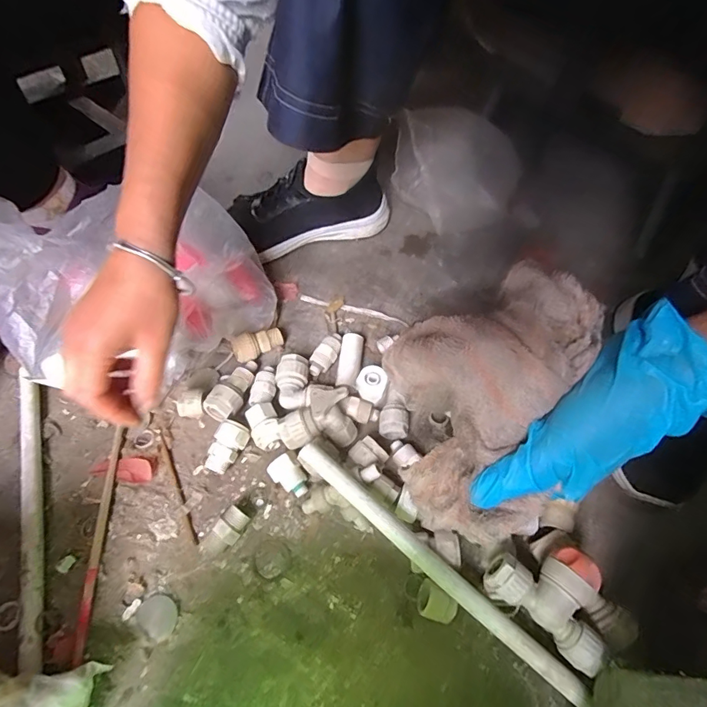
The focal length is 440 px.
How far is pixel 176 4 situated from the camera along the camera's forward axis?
293 millimetres

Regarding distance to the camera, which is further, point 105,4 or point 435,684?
point 105,4

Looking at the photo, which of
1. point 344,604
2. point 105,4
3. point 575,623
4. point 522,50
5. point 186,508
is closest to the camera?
point 575,623

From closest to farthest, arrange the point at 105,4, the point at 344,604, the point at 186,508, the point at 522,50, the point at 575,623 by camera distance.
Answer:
the point at 575,623 → the point at 344,604 → the point at 186,508 → the point at 522,50 → the point at 105,4

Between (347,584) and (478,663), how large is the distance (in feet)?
0.372

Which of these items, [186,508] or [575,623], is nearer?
[575,623]

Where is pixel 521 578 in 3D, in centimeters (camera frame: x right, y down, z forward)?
(11.9, 15.9, 30.8)

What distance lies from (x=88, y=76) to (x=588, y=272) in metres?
0.831

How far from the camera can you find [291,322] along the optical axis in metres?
0.501

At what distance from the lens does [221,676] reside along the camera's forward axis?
1.063 feet

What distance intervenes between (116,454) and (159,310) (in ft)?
0.604

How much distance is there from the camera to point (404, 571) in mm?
363

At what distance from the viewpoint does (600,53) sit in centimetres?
39.2

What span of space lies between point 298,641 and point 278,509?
0.102 meters

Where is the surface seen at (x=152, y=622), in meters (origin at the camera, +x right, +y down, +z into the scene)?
(-0.158, 0.212, 0.338)

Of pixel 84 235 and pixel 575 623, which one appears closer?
pixel 575 623

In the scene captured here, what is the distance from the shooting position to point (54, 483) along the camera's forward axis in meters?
0.402

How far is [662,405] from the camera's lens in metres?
0.198

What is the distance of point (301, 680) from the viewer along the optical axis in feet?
1.061

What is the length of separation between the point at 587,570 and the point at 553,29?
0.451 metres

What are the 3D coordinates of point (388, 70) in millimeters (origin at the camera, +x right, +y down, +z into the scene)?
(29, -232, 364)

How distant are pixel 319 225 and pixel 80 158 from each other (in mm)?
360

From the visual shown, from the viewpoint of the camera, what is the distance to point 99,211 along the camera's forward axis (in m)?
0.387
